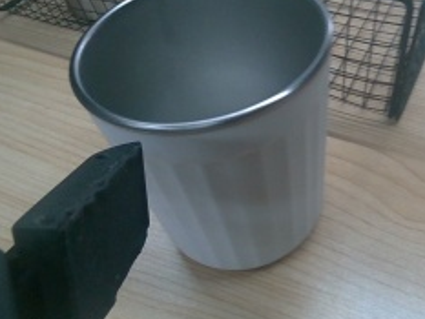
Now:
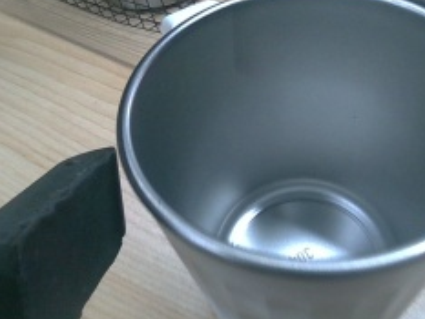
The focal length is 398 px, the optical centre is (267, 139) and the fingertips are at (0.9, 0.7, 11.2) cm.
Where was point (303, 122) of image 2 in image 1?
[222, 79]
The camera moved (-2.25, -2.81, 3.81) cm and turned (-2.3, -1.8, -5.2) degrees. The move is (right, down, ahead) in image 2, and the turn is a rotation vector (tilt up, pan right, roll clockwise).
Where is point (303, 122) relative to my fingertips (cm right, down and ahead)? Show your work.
Match in image 1: (222, 79)
Lens distortion: small
Corrected for the turn = (222, 79) rotated by (2.3, 1.8, 5.2) degrees = (241, 59)
Disparity in y = 59 − 122 = -63 px
Pixels from centre = 59 − 139 = -80 px
Depth = (focal length × move down − pixels from centre × move ahead) / disparity = (398 × (-2.81) − (-80) × 3.81) / (-63) = (-1118.38 − (-304.8)) / (-63) = -813.58 / (-63) = 12.9 cm
Right of the camera = (x − centre x) × depth / focal length = (303 − 267) × 12.9 / 398 = 1.2 cm
Down from the camera = (y − centre y) × depth / focal length = (122 − 139) × 12.9 / 398 = -0.6 cm
From the fingertips = (right, down, depth) − fingertips = (1.2, -0.6, 12.9) − (0.9, 0.7, 11.2) = (0.3, -1.3, 1.7) cm
Would closing now pinch that exact spot? no
